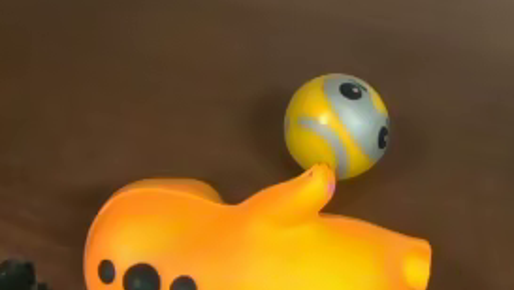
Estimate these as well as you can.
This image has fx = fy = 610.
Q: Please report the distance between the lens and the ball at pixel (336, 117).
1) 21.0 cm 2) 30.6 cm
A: 2
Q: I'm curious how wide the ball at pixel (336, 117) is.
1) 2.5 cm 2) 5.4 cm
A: 2
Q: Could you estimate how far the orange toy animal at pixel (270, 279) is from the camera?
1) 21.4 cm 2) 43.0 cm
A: 1
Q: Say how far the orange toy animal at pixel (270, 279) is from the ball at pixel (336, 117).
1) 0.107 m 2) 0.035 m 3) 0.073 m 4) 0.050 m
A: 1
